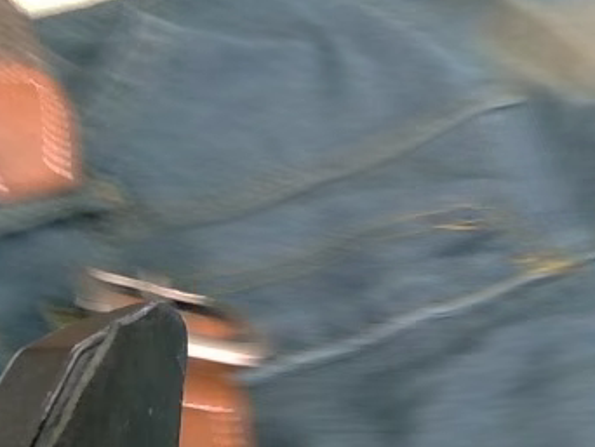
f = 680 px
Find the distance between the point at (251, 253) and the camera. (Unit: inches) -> about 8.8 inches
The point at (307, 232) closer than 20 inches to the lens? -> yes
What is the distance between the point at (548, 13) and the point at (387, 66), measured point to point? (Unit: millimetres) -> about 149 millimetres
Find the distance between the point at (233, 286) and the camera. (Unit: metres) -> about 0.210 metres
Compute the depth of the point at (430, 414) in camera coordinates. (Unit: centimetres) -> about 17.9 centimetres
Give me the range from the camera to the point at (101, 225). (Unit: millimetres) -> about 223 millimetres
